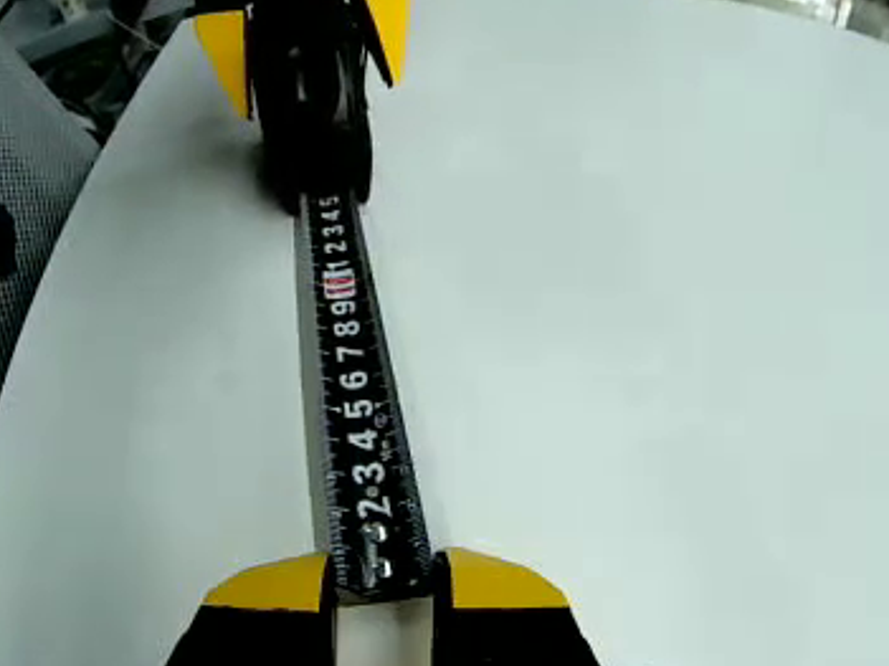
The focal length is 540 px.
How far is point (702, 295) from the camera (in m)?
0.18
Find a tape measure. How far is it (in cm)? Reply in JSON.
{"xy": [371, 495], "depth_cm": 12.8}
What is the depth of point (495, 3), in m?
0.42
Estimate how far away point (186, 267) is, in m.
0.21
